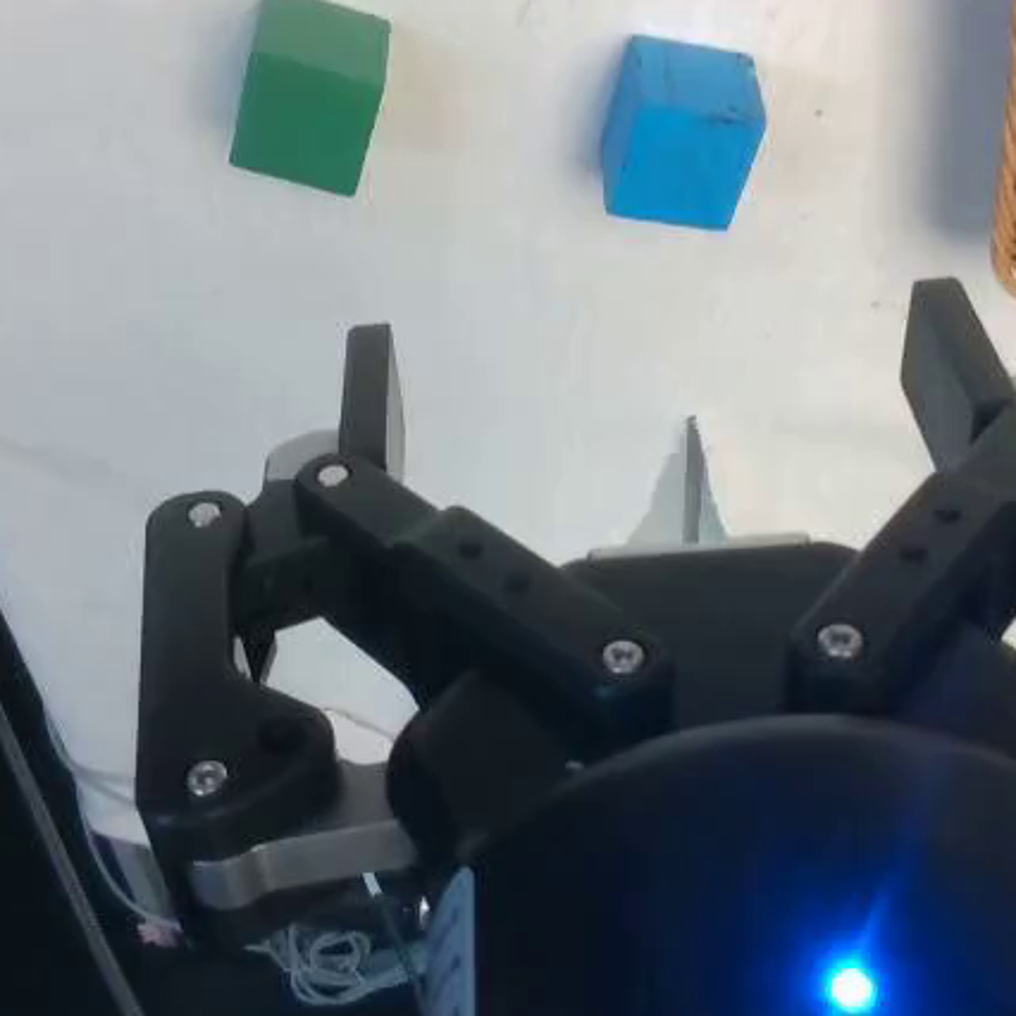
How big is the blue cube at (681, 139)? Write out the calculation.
Actual size ≈ 6.7 cm
Opposite edges: (668, 224), (697, 47)
Size in the image = √((697 − 668)² + (224 − 47)²) = 179 px
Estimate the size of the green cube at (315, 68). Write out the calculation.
Actual size ≈ 6.8 cm
Opposite edges: (287, 179), (333, 4)
Size in the image = √((333 − 287)² + (179 − 4)²) = 181 px
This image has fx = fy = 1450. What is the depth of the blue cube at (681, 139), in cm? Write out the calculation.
Distance = focal length × actual size ÷ size in the image = 1450 × 6.7 ÷ 179 = 54.3 cm
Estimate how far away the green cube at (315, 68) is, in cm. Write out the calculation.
Distance = focal length × actual size ÷ size in the image = 1450 × 6.8 ÷ 181 = 54.5 cm
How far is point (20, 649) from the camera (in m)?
0.843
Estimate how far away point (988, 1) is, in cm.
55.0
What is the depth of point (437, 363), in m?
0.683
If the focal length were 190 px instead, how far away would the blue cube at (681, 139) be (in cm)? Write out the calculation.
Distance = focal length × actual size ÷ size in the image = 190 × 6.7 ÷ 179 = 7.1 cm
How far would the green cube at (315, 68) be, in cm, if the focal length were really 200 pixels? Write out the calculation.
Distance = focal length × actual size ÷ size in the image = 200 × 6.8 ÷ 181 = 7.5 cm
